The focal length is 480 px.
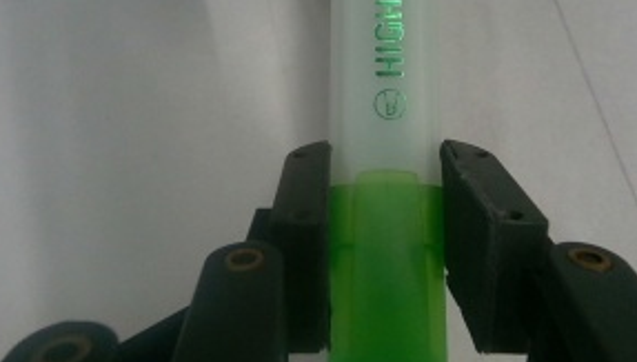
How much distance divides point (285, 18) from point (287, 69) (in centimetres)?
1.8

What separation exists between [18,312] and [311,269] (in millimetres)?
107

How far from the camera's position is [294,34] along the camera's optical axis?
152 mm

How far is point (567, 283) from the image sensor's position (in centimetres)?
6.2

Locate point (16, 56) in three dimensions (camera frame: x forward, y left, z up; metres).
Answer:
(0.155, 0.095, 0.039)

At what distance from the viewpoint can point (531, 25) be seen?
14.9 cm

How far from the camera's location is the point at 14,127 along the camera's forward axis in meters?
0.150

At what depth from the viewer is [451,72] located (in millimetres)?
147

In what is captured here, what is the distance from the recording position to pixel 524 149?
0.140 m

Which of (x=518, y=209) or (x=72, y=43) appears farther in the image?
(x=72, y=43)

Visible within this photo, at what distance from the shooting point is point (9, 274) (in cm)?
14.1

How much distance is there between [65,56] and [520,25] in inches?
5.71

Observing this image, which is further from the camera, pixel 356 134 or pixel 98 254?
pixel 98 254

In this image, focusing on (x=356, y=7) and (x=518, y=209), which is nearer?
(x=518, y=209)

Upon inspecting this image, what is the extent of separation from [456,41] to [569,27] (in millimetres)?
37

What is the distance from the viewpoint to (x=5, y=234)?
14.3 cm

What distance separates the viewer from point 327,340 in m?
0.079

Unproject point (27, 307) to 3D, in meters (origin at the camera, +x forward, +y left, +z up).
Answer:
(0.139, 0.080, -0.035)

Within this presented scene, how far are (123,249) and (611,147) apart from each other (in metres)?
0.146

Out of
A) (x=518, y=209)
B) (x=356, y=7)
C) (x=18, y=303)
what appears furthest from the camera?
(x=18, y=303)

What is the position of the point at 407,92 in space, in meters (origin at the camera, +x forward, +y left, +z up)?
(0.089, -0.017, 0.017)

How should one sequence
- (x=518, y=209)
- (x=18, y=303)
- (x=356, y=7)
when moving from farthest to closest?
(x=18, y=303) > (x=356, y=7) > (x=518, y=209)

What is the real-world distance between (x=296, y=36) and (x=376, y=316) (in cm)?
10.0
